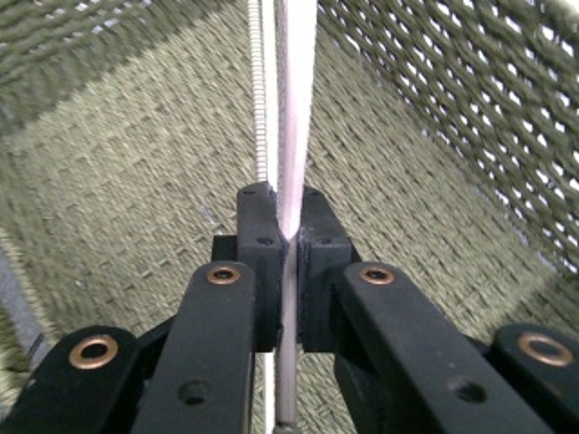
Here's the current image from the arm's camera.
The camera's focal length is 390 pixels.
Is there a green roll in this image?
No
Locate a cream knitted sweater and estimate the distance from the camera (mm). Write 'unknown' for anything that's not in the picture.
unknown
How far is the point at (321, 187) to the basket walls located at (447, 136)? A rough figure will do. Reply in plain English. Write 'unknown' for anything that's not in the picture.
About 88 millimetres.
